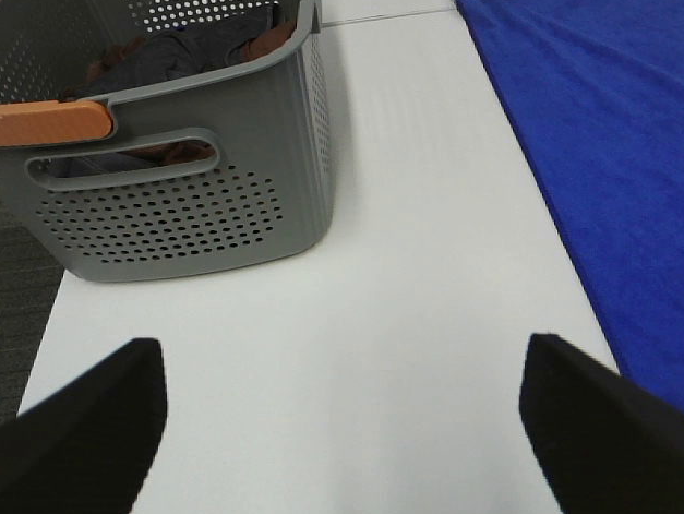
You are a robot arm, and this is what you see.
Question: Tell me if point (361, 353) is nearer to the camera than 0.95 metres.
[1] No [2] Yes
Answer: [2] Yes

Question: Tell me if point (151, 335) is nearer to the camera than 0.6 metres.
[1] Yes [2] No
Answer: [1] Yes

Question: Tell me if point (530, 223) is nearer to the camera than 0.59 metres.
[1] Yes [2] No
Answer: [1] Yes

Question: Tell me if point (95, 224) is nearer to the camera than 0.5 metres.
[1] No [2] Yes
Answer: [2] Yes

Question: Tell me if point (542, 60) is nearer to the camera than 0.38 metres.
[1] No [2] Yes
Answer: [1] No

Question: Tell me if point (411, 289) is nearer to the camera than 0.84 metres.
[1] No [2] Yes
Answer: [2] Yes

